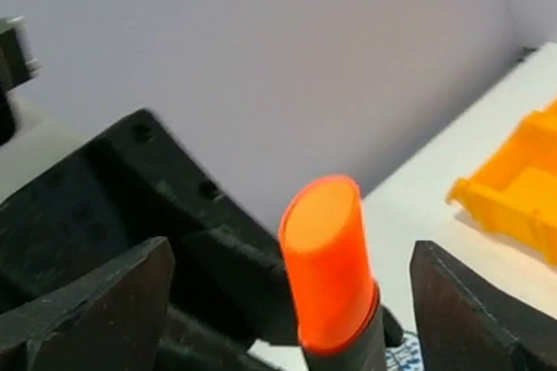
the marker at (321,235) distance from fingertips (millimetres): 30
